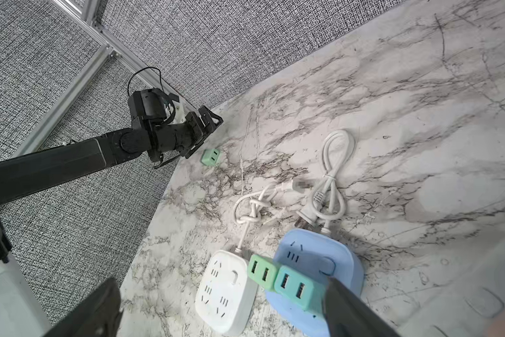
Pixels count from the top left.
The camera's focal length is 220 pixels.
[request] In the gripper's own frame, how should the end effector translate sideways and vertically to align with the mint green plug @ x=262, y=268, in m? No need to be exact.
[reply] right by 0.04 m, then down by 0.12 m
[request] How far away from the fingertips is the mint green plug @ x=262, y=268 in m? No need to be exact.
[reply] 0.18 m
